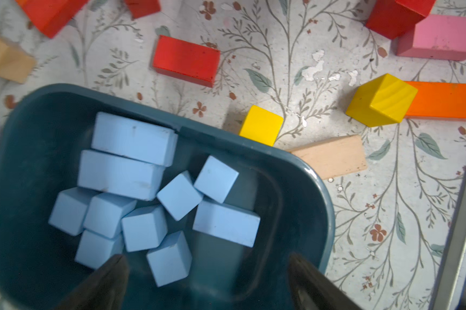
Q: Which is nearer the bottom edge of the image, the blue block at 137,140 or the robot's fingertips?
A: The robot's fingertips
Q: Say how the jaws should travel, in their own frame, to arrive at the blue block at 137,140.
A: Left 6.1 centimeters / up 3.4 centimeters / forward 7.6 centimeters
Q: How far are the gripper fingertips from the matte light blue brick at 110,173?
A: About 11.1 centimeters
